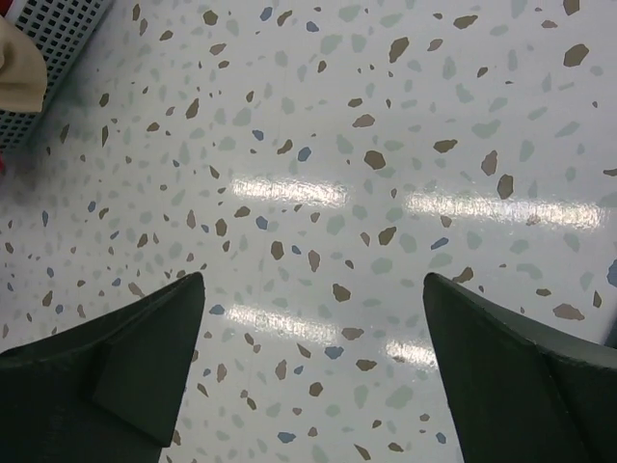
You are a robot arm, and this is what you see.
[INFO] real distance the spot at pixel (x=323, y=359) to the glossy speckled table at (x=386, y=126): 8.9 inches
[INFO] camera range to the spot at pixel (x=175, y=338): 4.7 inches
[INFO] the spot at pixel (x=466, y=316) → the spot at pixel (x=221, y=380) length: 13.9 inches
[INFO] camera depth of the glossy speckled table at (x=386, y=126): 13.6 inches
